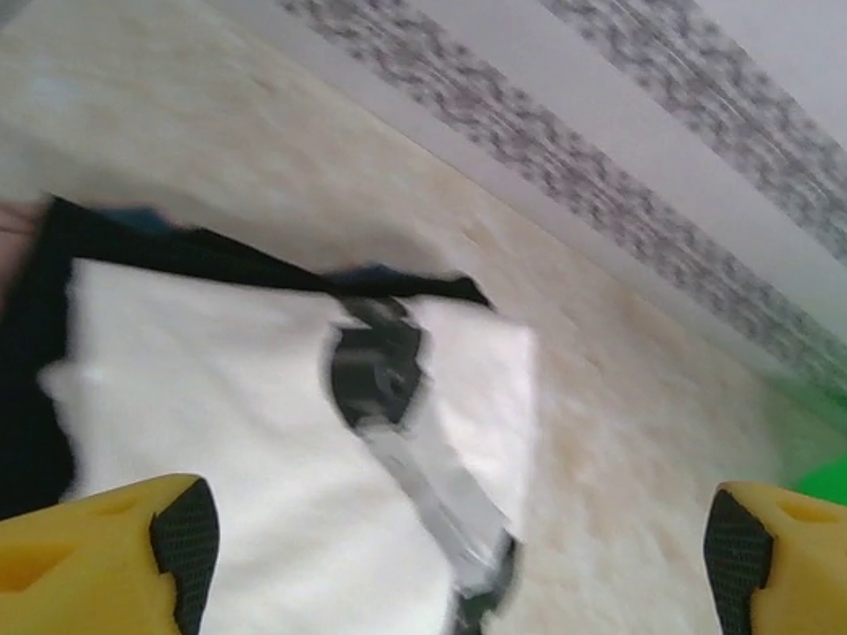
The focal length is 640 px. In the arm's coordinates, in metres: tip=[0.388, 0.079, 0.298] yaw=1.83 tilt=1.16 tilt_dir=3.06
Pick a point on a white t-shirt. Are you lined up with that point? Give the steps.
White t-shirt: pixel (242, 436)
Spot straight below the gripper: (76, 629)
Gap right in the picture ≈ 0.023 m
Gap up in the picture ≈ 0.065 m
Picture right, in the arm's axes = (cos(yaw), sin(yaw)) = (cos(1.83), sin(1.83)) = (-0.256, 0.967)
Picture up, in the arm's axes = (-sin(yaw), cos(yaw)) = (-0.967, -0.256)
Move = gap right · picture right + gap up · picture up = 0.023 · (-0.256, 0.967) + 0.065 · (-0.967, -0.256) = (-0.069, 0.006) m
Target = tip + move = (0.388, 0.079) + (-0.069, 0.006) = (0.319, 0.085) m
Distance to move = √((-0.069)² + 0.006²) = 0.069 m
Lined up (within 0.02 m)? 0.069 ≥ 0.02, so no
